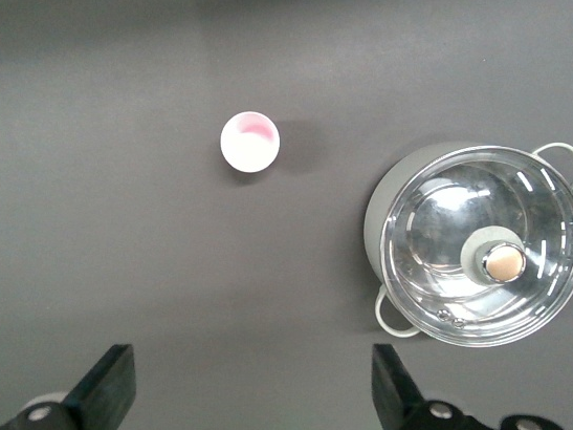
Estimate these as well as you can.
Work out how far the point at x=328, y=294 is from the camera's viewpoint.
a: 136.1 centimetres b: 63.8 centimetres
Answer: b: 63.8 centimetres
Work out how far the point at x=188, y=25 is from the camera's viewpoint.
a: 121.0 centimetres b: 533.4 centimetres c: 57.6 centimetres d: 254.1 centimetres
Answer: c: 57.6 centimetres
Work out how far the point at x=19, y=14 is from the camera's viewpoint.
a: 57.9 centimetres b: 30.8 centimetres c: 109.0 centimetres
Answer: a: 57.9 centimetres
